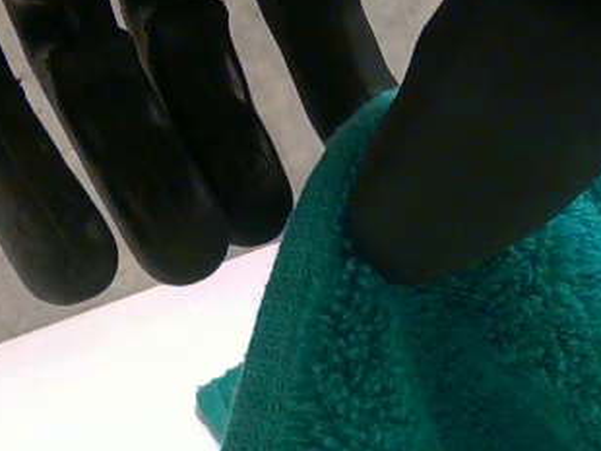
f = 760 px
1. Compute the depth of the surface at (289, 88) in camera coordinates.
Approximately 29.1 inches.
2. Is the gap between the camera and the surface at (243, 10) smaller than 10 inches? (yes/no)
no
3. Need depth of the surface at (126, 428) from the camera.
17.6 inches or so.
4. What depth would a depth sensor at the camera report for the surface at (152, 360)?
21.2 inches.
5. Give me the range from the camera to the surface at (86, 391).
The depth is 20.1 inches.
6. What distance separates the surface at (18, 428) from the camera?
It's roughly 18.9 inches from the lens.
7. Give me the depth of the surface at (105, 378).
20.8 inches from the camera.
